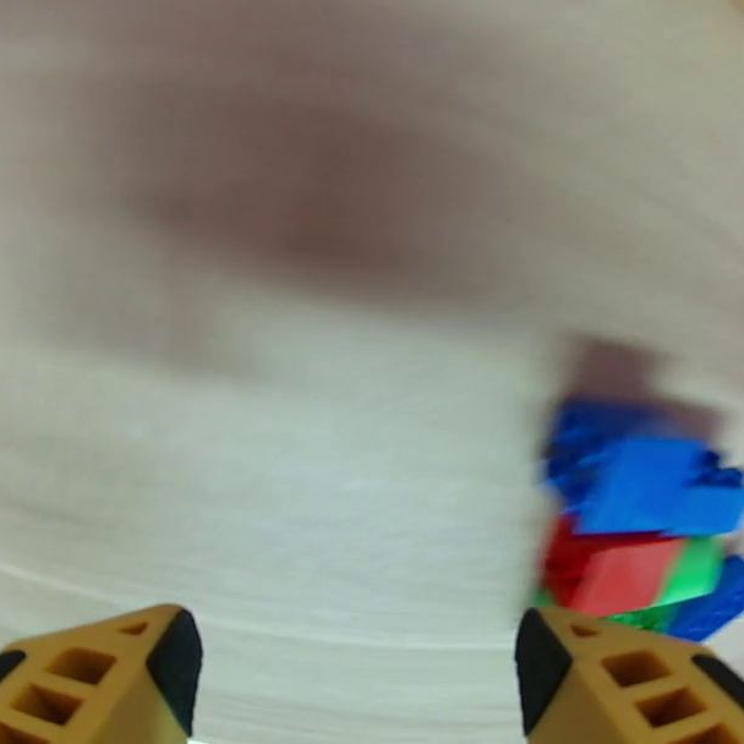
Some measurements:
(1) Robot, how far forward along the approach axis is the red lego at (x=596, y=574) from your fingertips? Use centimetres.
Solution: 4.0 cm
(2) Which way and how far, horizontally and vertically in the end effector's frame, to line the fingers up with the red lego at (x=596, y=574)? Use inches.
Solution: Right: 3.0 in / down: 1.4 in
